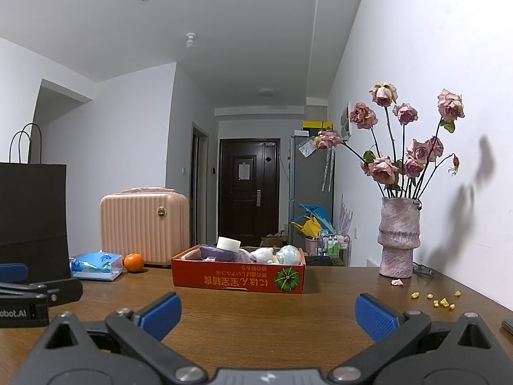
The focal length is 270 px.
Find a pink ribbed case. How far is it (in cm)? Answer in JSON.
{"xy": [145, 221], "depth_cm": 78.8}
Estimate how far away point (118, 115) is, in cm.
287.2
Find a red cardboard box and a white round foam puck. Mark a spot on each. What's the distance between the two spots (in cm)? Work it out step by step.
Red cardboard box: at (191, 271), depth ≈ 63.5 cm
White round foam puck: at (225, 244), depth ≈ 69.2 cm
Difference across the image ≈ 10.0 cm
Depth difference = 69.2 - 63.5 = 5.7 cm
Total distance = sqrt(difference across the image^2 + depth difference^2) = sqrt(10.0^2 + 5.7^2) = 11.5 cm
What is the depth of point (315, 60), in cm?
260.4
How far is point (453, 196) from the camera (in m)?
0.726
